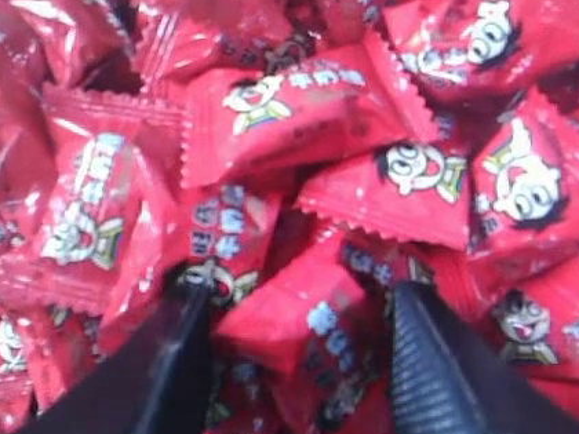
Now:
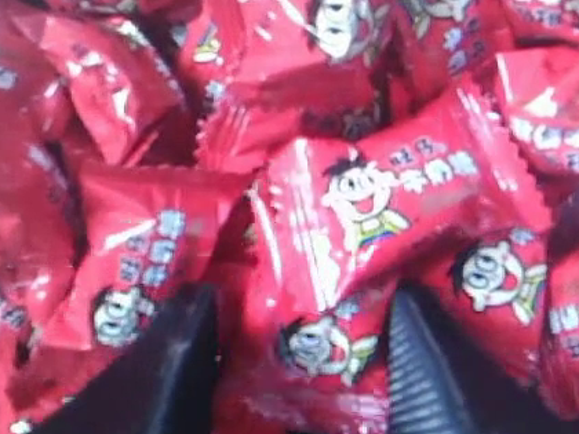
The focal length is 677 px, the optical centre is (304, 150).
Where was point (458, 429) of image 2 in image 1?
on the gripper
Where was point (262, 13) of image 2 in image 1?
out of view
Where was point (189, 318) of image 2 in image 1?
on the gripper
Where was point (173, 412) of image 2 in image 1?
on the gripper
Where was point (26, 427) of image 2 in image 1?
[3, 343]
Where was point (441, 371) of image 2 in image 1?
on the gripper
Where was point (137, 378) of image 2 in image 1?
on the gripper
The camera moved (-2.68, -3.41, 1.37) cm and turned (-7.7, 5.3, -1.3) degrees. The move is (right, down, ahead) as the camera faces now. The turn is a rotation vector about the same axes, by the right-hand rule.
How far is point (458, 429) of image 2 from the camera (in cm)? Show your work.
Same point in image 1: it moves with the camera, so can't triangulate
Depth ≈ 7.3 cm
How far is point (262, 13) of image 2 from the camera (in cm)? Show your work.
Same point in image 1: out of view, so can't triangulate
Depth ≈ 10.5 cm
